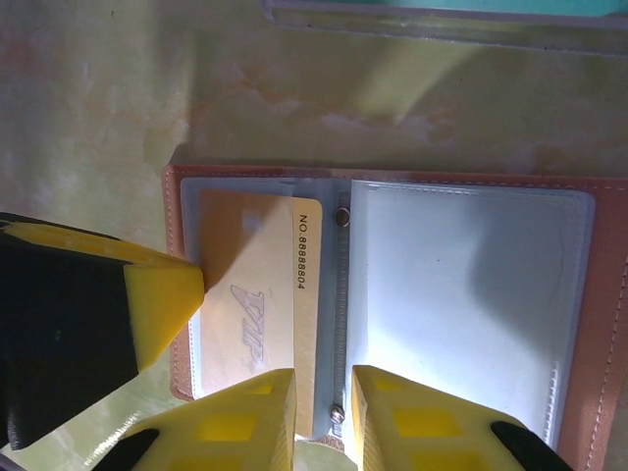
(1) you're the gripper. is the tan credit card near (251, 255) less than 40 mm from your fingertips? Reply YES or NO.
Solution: NO
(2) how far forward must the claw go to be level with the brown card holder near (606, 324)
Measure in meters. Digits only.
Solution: 0.014
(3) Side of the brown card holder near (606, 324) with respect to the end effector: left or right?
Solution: right
